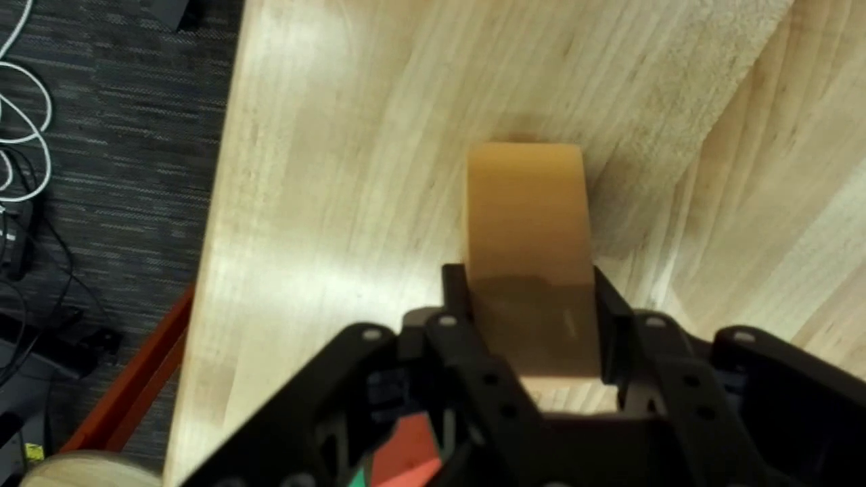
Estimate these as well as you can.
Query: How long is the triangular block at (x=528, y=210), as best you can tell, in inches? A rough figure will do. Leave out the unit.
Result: 3
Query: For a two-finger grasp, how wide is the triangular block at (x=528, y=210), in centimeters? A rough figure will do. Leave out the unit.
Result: 4
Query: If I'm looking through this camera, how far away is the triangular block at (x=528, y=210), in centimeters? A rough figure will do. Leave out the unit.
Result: 15
